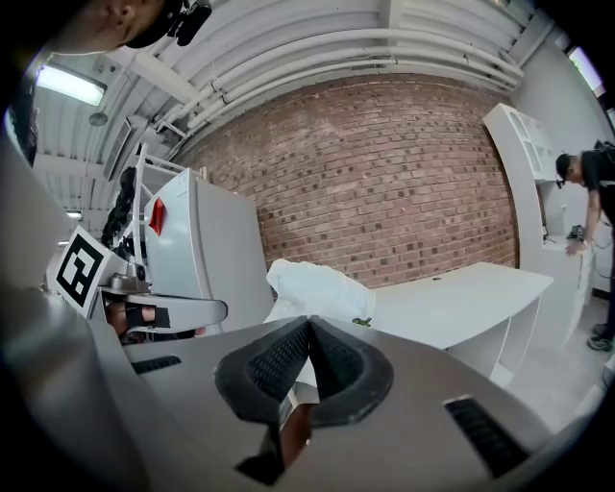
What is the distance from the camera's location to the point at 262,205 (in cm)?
107.7

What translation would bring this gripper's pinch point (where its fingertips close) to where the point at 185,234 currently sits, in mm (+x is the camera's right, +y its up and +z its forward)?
(-487, 91, 372)

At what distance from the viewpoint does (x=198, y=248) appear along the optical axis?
19.88 inches

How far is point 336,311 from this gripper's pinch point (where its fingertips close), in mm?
32

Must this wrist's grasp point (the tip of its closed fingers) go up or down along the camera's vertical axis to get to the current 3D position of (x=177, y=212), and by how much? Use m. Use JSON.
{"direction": "up", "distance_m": 0.189}

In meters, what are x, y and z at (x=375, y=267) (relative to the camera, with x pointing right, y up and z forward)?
(0.439, -0.154, 0.909)

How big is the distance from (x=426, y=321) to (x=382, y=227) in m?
0.615

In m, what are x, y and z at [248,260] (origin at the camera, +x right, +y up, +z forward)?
(-0.365, -0.098, 0.831)

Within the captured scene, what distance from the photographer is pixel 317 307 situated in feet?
0.390

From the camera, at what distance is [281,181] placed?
1034 millimetres

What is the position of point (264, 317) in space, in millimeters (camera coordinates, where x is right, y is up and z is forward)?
(-289, -475, 863)

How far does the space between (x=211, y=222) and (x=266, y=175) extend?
0.650 metres

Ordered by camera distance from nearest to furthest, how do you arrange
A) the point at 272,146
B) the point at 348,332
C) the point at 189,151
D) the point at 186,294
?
1. the point at 348,332
2. the point at 186,294
3. the point at 272,146
4. the point at 189,151

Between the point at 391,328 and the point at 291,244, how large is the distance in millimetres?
787

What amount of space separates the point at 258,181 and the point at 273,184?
0.139 metres

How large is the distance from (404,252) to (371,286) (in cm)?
31.9

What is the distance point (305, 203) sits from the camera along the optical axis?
3.278ft

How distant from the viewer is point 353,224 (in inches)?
36.72

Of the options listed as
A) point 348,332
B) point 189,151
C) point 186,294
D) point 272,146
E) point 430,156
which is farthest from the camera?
point 189,151

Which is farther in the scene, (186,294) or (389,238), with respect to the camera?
(389,238)

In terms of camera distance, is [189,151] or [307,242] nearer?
[307,242]

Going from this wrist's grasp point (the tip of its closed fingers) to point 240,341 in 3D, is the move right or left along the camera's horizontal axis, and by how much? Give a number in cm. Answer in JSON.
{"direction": "left", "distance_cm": 2.7}

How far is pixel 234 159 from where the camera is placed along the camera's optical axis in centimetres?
112.9

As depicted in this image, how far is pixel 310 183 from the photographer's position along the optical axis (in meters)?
0.984

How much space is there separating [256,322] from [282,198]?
0.854 m

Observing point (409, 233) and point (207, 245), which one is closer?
point (207, 245)

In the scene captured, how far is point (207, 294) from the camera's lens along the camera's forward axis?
504 millimetres
